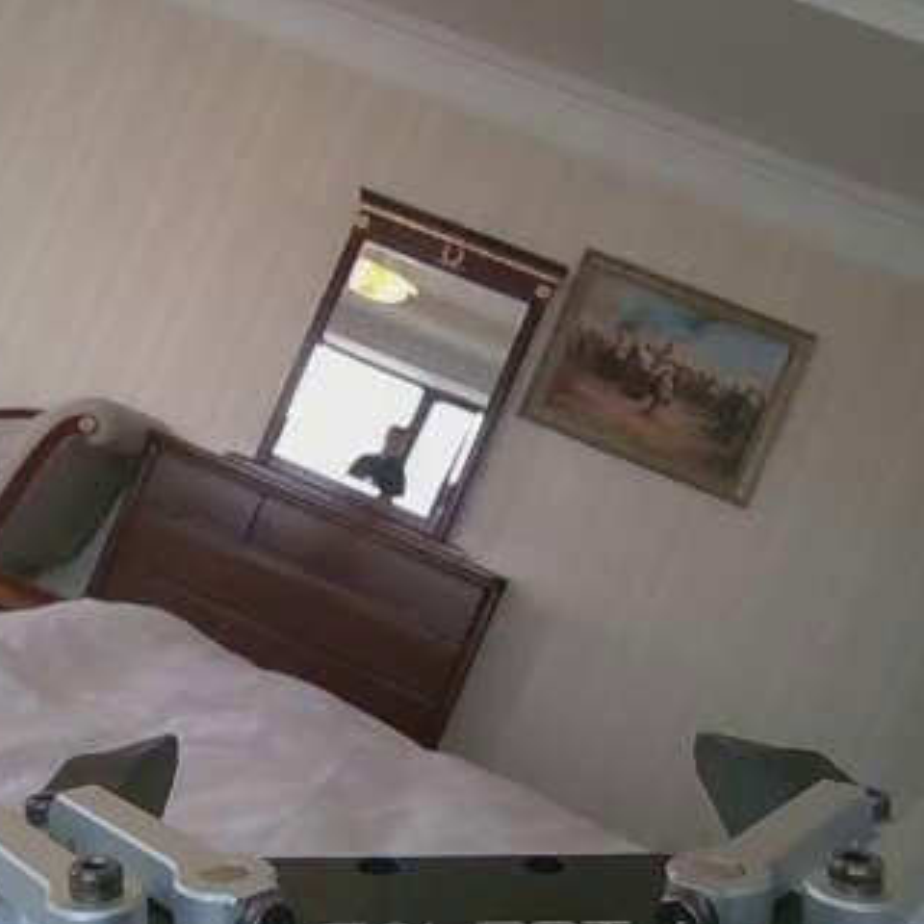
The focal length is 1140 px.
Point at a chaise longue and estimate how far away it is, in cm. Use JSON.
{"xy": [10, 483], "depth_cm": 314.3}
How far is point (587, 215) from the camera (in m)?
3.733
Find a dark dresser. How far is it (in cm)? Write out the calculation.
Position in the image: (356, 604)
Opposite edges: (124, 502), (472, 659)
Span in the image = sqrt((472 - 124)^2 + (659 - 502)^2) = 382 px
Physical span: about 111.7 cm
Distance = focal length * physical span / span in the image = 1140 * 111.7 / 382 = 333.3 cm
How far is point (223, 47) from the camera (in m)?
3.882
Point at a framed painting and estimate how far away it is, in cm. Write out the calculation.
Position in the image: (671, 379)
Opposite edges: (556, 331), (779, 420)
Span in the image = sqrt((779 - 556)^2 + (420 - 331)^2) = 240 px
Physical span: about 76.4 cm
Distance = focal length * physical span / span in the image = 1140 * 76.4 / 240 = 362.9 cm
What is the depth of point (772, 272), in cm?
366.4
